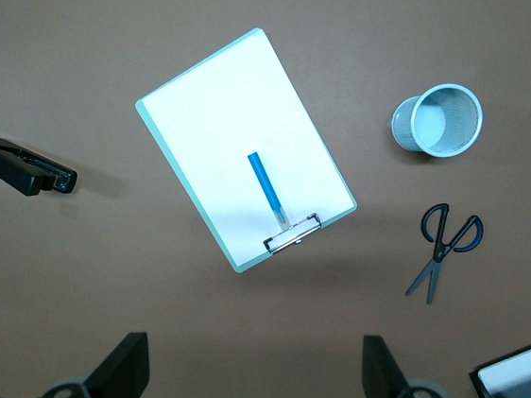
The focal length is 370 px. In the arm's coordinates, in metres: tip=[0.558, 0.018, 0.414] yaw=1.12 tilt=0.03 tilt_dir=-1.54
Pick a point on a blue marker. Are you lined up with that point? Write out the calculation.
Blue marker: pixel (254, 158)
Going straight down, the gripper lands at: (281, 215)
Gap right in the image ≈ -0.039 m
Gap up in the image ≈ 0.088 m
Image right, in the arm's axes = (cos(yaw), sin(yaw)) = (cos(1.12), sin(1.12)) = (0.436, 0.900)
Image up, in the arm's axes = (-sin(yaw), cos(yaw)) = (-0.900, 0.436)
Move = gap right * image right + gap up * image up = -0.039 * (0.436, 0.900) + 0.088 * (-0.900, 0.436) = (-0.096, 0.003) m
New position = tip + move = (0.558, 0.018) + (-0.096, 0.003) = (0.462, 0.021) m
Length of the move = sqrt((-0.096)^2 + 0.003^2) = 0.096 m
Lined up (within 0.02 m)? 0.096 >= 0.02, so no
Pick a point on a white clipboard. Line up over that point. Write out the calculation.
White clipboard: pixel (233, 106)
Going straight down, the gripper lands at: (281, 215)
Gap right in the image ≈ -0.069 m
Gap up in the image ≈ 0.165 m
Image right, in the arm's axes = (cos(yaw), sin(yaw)) = (cos(1.12), sin(1.12)) = (0.436, 0.900)
Image up, in the arm's axes = (-sin(yaw), cos(yaw)) = (-0.900, 0.436)
Move = gap right * image right + gap up * image up = -0.069 * (0.436, 0.900) + 0.165 * (-0.900, 0.436) = (-0.179, 0.010) m
New position = tip + move = (0.558, 0.018) + (-0.179, 0.010) = (0.379, 0.028) m
Length of the move = sqrt((-0.179)^2 + 0.010^2) = 0.179 m
Lined up before the move (within 0.02 m)? 0.179 >= 0.02, so no
